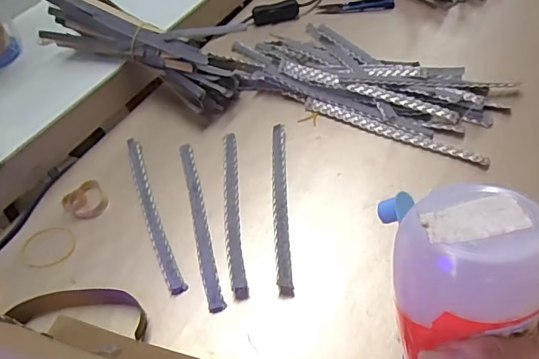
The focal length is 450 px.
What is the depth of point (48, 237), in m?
0.395
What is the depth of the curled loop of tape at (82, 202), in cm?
42.1
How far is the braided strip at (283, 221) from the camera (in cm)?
40.5
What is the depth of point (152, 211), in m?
0.408
